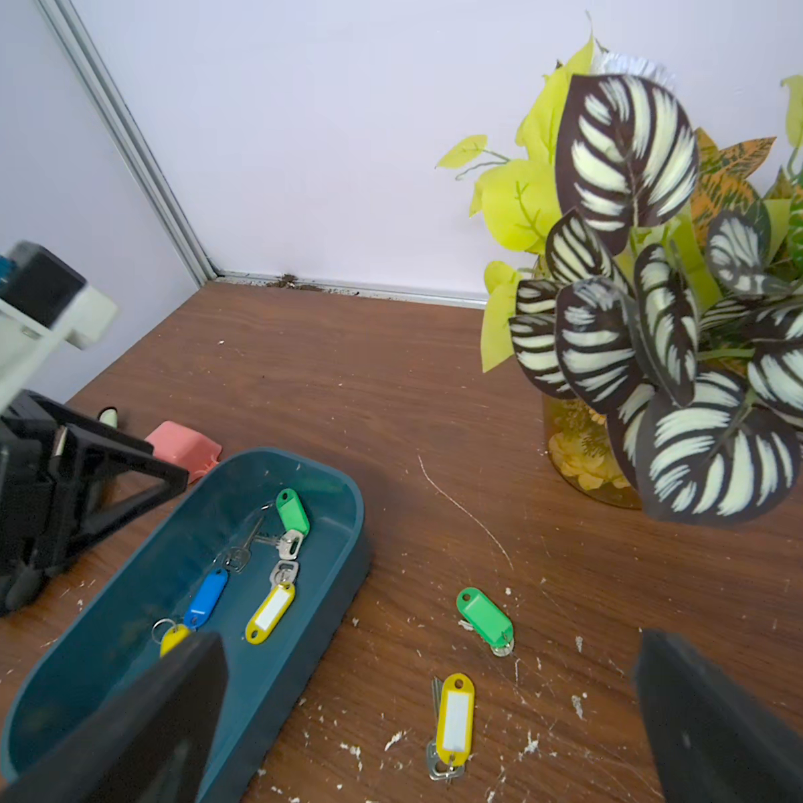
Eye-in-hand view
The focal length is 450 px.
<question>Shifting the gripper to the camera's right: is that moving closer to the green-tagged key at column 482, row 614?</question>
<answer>yes</answer>
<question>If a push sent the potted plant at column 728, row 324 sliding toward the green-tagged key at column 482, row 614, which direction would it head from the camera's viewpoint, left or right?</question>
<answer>left</answer>
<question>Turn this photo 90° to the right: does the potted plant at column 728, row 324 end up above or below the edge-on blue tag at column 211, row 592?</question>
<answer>below</answer>
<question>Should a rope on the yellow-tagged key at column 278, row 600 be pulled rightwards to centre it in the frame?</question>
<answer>yes</answer>
